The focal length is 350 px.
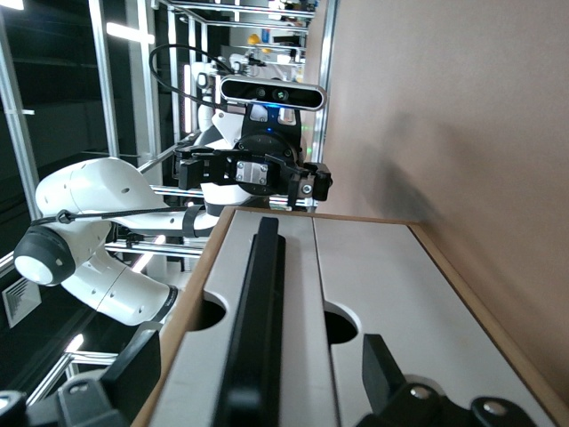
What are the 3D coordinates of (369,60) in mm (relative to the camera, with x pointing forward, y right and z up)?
(668, 161, 302)

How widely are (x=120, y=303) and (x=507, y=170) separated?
626 mm

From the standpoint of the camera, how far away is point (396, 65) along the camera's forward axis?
495 millimetres

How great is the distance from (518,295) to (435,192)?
5.82 inches

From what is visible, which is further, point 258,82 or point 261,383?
point 258,82

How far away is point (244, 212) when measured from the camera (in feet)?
1.042

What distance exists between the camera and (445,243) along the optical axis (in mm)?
307

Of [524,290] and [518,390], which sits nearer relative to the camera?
[518,390]

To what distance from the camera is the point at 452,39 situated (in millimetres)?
324

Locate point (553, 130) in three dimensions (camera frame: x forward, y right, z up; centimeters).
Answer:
(19.1, 14.9, 4.7)

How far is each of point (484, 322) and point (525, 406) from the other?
5.7 cm

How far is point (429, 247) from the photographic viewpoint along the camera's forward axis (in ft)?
0.966

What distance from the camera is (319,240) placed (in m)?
0.281

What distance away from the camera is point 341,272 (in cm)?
24.1

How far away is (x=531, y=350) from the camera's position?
0.193 metres

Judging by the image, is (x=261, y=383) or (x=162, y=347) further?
(x=162, y=347)

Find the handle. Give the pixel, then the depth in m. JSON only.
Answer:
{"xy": [253, 312], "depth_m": 0.172}

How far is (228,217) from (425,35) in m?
0.311
